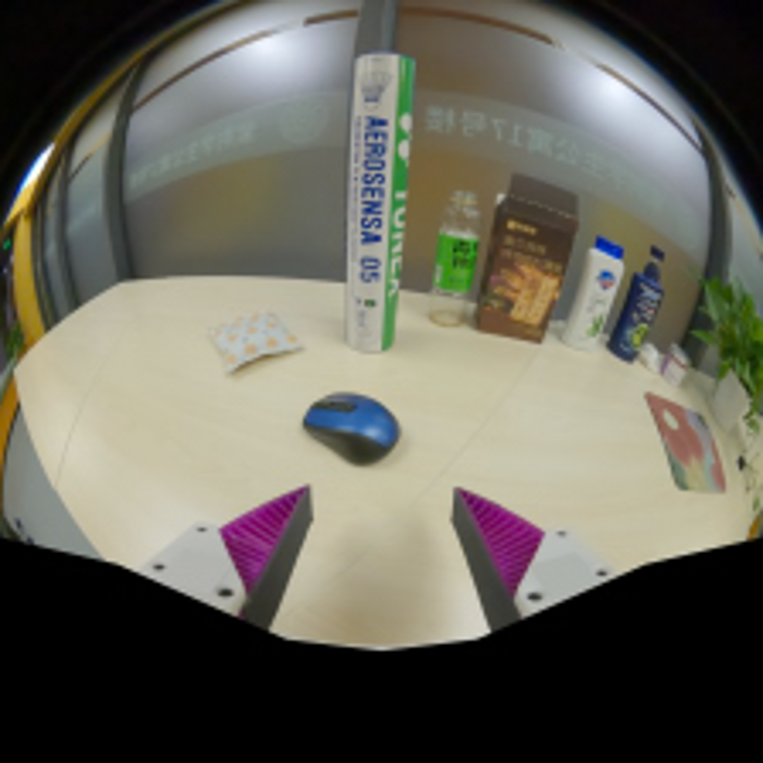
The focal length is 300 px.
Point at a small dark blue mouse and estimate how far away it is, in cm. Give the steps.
Position in the image: (362, 430)
Opposite edges: (335, 451), (369, 400)
Apparent span = sqrt((369 - 335)^2 + (451 - 400)^2) = 61 px
Actual span: about 5.4 cm
Depth = focal length * actual span / apparent span = 300 * 5.4 / 61 = 26.6 cm
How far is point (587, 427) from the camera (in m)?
0.300
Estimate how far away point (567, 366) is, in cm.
40.0
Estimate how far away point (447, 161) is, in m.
0.458
